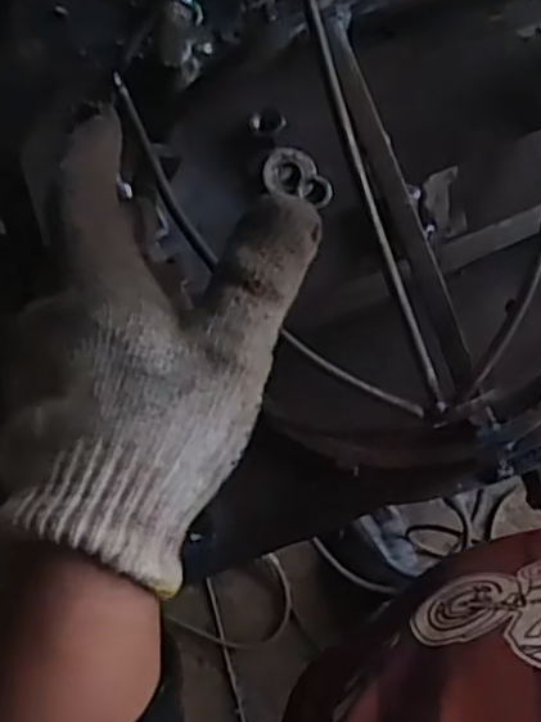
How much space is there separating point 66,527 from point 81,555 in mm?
11

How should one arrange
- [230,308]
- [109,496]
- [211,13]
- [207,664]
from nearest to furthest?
[109,496]
[230,308]
[211,13]
[207,664]

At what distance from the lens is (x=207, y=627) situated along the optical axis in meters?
1.260

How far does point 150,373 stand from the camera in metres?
0.263

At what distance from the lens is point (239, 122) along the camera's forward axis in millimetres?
459

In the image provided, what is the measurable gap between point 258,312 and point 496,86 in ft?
0.748

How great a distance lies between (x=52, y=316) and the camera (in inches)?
10.99

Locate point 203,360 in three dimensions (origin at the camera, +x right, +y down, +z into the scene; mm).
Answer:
(-21, 0, 268)

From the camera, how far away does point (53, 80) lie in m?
0.519

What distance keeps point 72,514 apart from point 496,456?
223 millimetres

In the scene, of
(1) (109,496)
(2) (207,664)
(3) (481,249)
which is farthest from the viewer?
(2) (207,664)

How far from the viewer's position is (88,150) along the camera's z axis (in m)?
0.316

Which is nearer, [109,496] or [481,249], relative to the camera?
[109,496]

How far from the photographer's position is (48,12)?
1.747ft

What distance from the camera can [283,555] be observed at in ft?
4.046

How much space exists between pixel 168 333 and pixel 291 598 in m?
1.026

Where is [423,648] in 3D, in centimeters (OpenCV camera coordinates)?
(5.3, 9.9, 27.6)

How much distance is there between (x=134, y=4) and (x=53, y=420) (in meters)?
0.339

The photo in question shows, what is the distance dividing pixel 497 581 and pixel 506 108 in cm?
25.3

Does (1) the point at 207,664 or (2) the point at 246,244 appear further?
(1) the point at 207,664

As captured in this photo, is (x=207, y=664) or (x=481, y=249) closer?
(x=481, y=249)

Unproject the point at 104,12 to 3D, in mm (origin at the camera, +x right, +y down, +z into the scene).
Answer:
(-96, -203, 521)

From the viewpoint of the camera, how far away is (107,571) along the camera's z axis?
9.71 inches
